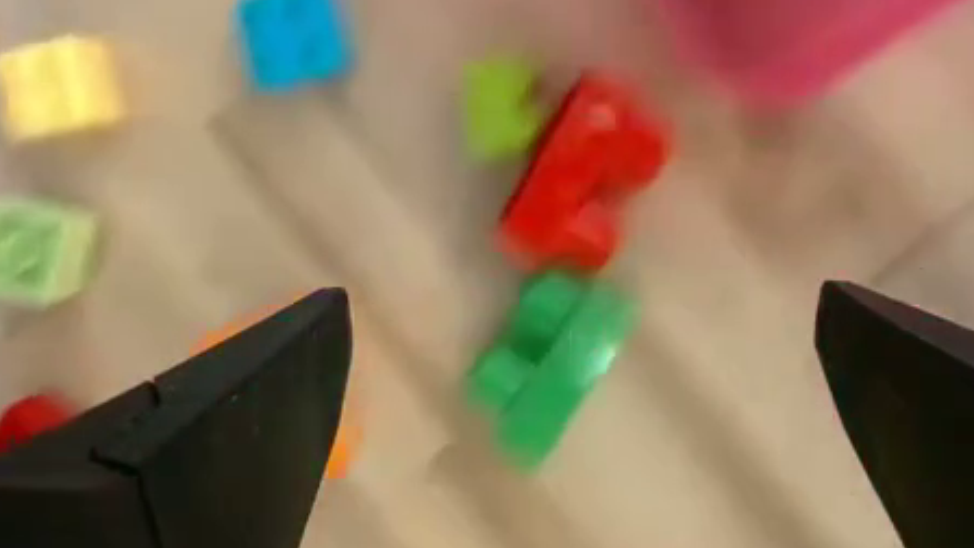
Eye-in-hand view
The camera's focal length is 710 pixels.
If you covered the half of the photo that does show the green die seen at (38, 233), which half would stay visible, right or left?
Right
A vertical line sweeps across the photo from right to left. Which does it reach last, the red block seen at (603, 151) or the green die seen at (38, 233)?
The green die
